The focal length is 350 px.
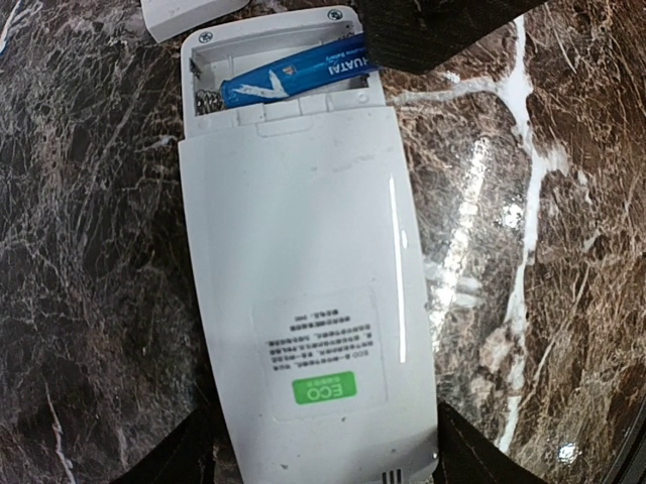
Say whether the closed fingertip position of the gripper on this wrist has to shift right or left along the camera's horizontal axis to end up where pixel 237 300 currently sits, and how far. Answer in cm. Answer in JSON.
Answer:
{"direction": "left", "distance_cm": 2.0}

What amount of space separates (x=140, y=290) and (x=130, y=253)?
0.012m

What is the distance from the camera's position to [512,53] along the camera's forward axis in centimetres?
9.4

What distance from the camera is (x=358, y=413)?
7.7 centimetres

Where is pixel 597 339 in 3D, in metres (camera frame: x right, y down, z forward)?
(0.103, 0.035, 0.094)

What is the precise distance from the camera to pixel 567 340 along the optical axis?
0.309 feet

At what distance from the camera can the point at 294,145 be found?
78 millimetres

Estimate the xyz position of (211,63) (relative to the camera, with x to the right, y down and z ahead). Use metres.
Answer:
(-0.029, -0.051, 0.087)

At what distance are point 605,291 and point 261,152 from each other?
0.125 metres

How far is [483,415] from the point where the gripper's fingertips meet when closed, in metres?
0.053

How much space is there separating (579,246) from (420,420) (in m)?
0.079

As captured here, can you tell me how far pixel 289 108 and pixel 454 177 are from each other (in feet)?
0.168

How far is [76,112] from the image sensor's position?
9.5 cm

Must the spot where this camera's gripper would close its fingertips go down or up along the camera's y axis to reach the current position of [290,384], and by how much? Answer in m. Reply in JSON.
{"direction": "up", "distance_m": 0.021}

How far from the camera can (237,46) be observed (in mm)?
84

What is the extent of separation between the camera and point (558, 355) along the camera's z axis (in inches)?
3.71

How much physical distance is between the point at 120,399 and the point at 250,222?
7.8cm

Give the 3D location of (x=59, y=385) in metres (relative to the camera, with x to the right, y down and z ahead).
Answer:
(-0.094, 0.052, 0.096)

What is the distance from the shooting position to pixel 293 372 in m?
0.077

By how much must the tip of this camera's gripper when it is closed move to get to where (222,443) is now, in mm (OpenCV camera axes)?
(-32, 10, 3)

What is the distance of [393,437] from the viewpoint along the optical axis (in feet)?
0.253

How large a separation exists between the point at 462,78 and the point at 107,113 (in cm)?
11.6
